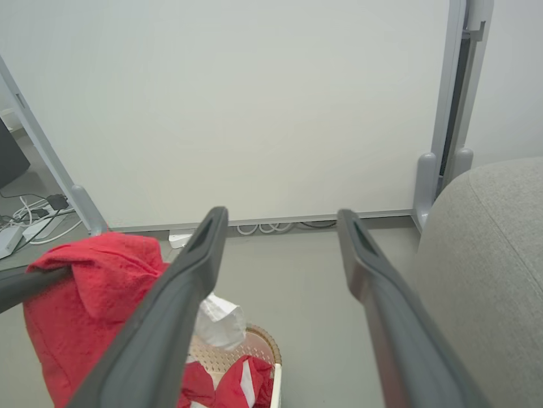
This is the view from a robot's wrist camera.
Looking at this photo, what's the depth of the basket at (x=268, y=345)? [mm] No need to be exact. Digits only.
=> 420
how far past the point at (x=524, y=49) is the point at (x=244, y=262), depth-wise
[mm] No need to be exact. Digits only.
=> 300
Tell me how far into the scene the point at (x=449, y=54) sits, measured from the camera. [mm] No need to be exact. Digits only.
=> 505
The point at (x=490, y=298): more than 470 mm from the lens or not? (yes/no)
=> no
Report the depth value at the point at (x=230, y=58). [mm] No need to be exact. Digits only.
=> 564
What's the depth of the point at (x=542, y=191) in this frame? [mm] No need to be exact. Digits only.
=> 288
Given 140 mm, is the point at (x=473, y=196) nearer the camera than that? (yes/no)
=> no
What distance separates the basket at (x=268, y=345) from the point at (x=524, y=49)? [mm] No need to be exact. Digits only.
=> 713
